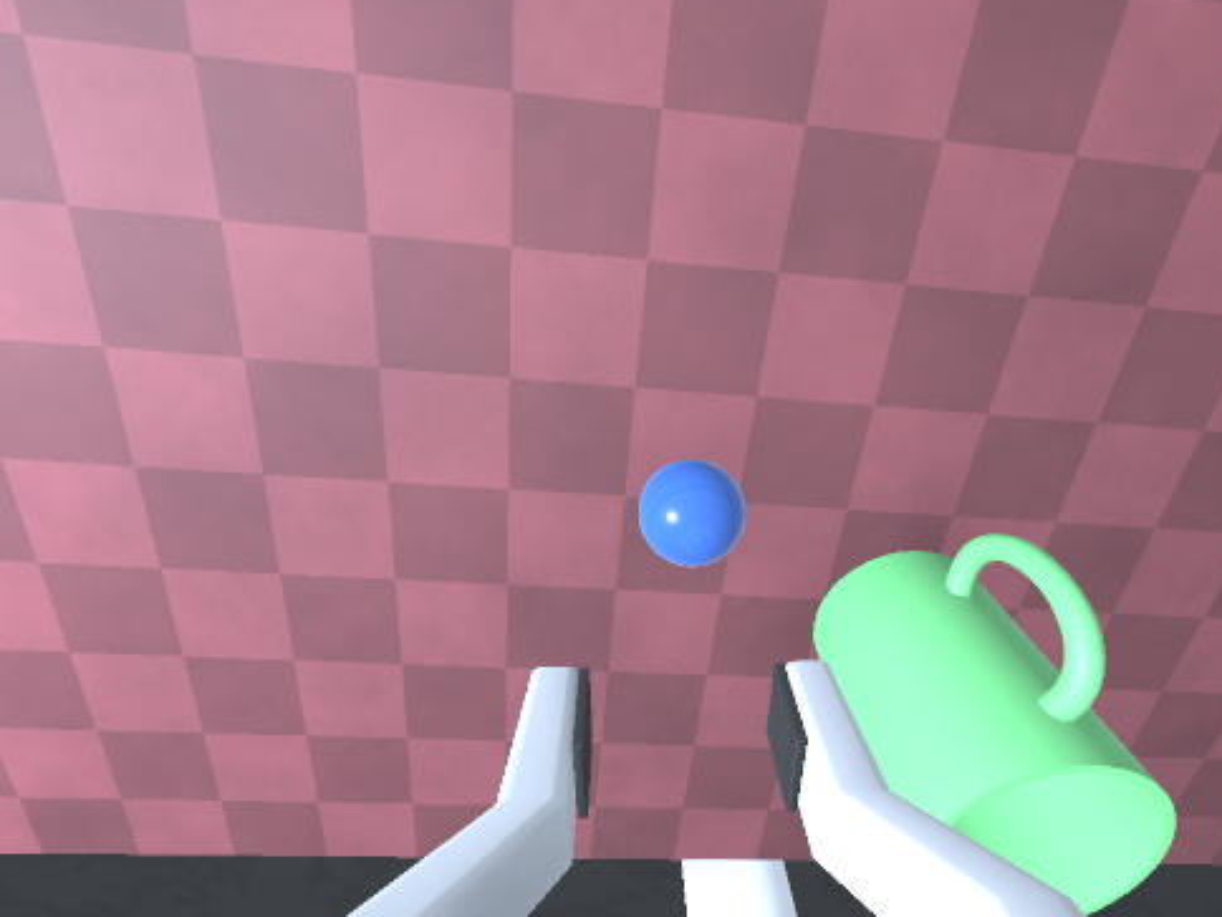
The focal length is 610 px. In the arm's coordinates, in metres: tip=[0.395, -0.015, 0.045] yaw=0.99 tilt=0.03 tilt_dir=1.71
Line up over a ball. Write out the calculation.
Ball: pixel (693, 514)
Going straight down, the gripper lands at: (647, 440)
Gap right in the image ≈ 0.014 m
Gap up in the image ≈ -0.011 m
Image right, in the arm's axes = (cos(yaw), sin(yaw)) = (cos(0.99), sin(0.99)) = (0.549, 0.836)
Image up, in the arm's axes = (-sin(yaw), cos(yaw)) = (-0.836, 0.549)
Move = gap right × image right + gap up × image up = 0.014 × (0.549, 0.836) + (-0.011) × (-0.836, 0.549) = (0.017, 0.006) m
Goal = tip + move = (0.395, -0.015) + (0.017, 0.006) = (0.412, -0.009) m
Distance to move = √(0.017² + 0.006²) = 0.018 m
Lined up before the move (within 0.02 m)? 0.018 < 0.02, so yes
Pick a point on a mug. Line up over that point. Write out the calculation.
Mug: pixel (996, 716)
Going straight down, the gripper lands at: (647, 440)
Gap right in the image ≈ 0.104 m
Gap up in the image ≈ -0.056 m
Image right, in the arm's axes = (cos(yaw), sin(yaw)) = (cos(0.99), sin(0.99)) = (0.549, 0.836)
Image up, in the arm's axes = (-sin(yaw), cos(yaw)) = (-0.836, 0.549)
Move = gap right × image right + gap up × image up = 0.104 × (0.549, 0.836) + (-0.056) × (-0.836, 0.549) = (0.104, 0.056) m
Goal = tip + move = (0.395, -0.015) + (0.104, 0.056) = (0.499, 0.041) m
Distance to move = √(0.104² + 0.056²) = 0.118 m
Lined up before the move (within 0.02 m)? 0.118 ≥ 0.02, so no
